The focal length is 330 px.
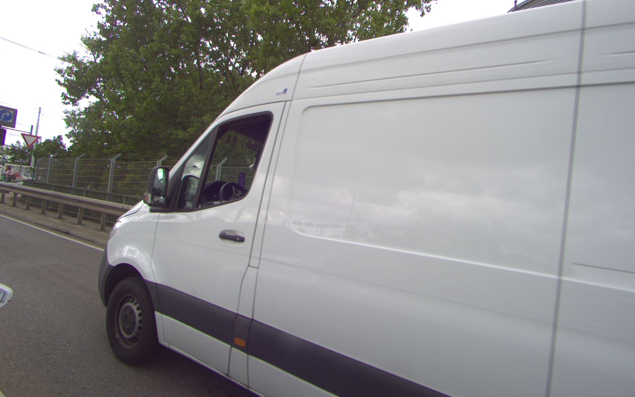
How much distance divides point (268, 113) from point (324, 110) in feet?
1.48

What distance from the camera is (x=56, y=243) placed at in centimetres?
732

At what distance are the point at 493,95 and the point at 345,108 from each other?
0.80 metres

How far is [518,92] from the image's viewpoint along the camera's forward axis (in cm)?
141

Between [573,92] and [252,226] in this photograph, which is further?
[252,226]

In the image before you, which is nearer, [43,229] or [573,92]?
[573,92]

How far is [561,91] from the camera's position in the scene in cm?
135

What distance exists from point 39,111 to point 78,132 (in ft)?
128

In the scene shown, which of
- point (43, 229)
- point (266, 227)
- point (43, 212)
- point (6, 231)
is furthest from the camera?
point (43, 212)

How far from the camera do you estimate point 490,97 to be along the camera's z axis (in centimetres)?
156

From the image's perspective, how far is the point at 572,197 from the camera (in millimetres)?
1248

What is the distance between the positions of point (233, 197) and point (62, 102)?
806 inches

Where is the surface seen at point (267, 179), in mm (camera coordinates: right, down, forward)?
(-467, -242, 2929)

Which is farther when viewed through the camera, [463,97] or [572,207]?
[463,97]

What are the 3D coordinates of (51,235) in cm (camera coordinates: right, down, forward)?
(-681, 69, 831)

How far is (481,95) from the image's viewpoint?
149 cm

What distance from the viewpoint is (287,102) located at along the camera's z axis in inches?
86.8

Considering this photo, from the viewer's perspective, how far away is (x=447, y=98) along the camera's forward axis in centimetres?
156

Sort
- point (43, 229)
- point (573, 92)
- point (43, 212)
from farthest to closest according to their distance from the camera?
point (43, 212) > point (43, 229) > point (573, 92)

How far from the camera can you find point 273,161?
318 cm

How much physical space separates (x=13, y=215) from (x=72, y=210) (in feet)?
5.25

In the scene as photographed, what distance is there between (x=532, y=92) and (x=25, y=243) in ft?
29.7

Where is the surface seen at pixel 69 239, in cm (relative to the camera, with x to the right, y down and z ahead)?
(-617, 77, 808)
